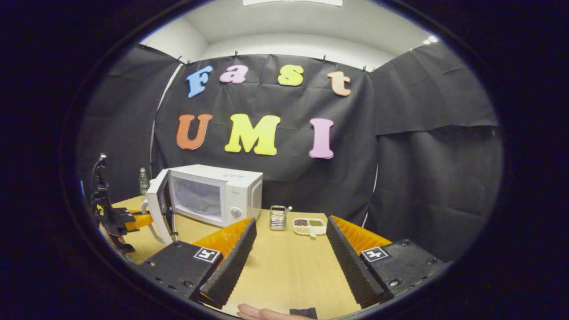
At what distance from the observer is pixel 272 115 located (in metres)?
0.94

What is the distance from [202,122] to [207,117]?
5.5cm

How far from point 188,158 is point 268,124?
0.65m

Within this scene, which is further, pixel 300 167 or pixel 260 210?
pixel 300 167

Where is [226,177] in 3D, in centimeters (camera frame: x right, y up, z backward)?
(-24.7, -6.5, -54.8)

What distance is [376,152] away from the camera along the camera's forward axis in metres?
0.87

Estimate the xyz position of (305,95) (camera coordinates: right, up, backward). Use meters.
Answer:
(0.140, 0.565, -0.931)

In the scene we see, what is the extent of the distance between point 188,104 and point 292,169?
39.64 inches

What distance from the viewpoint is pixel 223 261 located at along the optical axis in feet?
0.21

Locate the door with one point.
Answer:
(156, 209)

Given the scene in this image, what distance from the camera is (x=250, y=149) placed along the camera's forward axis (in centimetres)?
93.6

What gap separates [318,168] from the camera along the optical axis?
3.040 ft

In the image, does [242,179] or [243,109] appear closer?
[242,179]

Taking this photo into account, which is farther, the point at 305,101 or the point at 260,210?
the point at 305,101

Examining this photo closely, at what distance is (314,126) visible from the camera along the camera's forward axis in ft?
3.02

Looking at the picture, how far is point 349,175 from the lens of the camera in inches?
36.07

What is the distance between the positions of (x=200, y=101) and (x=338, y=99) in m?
1.06

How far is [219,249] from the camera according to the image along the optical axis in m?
0.08
